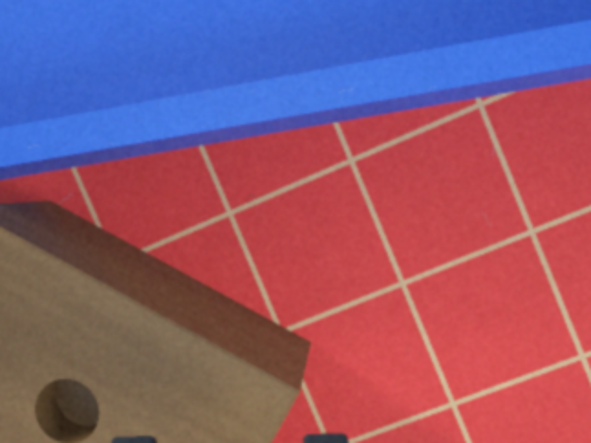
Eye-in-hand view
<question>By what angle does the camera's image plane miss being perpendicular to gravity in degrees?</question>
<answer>5</answer>
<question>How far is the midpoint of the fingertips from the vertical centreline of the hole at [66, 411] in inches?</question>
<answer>1.3</answer>
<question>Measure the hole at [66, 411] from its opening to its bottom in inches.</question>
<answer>0.4</answer>
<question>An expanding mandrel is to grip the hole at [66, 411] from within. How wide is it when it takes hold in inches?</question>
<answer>0.5</answer>
